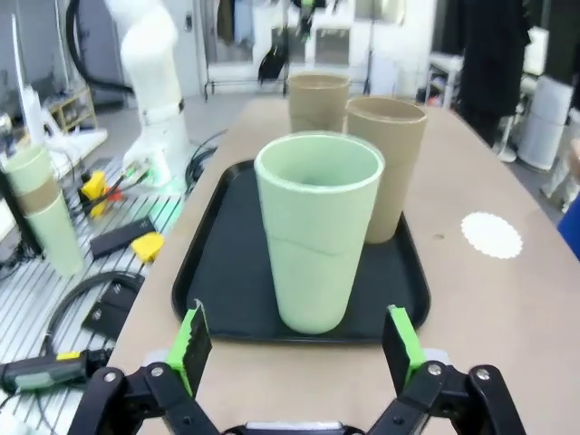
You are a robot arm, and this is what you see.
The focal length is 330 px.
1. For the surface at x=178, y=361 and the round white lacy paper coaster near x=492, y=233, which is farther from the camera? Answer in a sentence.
Checking the surface at x=178, y=361 against the round white lacy paper coaster near x=492, y=233, the farther from the camera turns out to be the round white lacy paper coaster near x=492, y=233.
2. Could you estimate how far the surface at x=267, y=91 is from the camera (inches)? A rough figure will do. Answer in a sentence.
In camera coordinates, the surface at x=267, y=91 has a depth of 153 in.
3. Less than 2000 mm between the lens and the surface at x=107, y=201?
yes
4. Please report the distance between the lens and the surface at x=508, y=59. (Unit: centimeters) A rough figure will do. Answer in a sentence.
In this image, the depth of the surface at x=508, y=59 is roughly 153 cm.
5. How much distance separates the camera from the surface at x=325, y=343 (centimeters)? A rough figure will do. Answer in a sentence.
The z-distance from the camera to the surface at x=325, y=343 is 29 cm.
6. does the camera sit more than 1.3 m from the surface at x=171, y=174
no
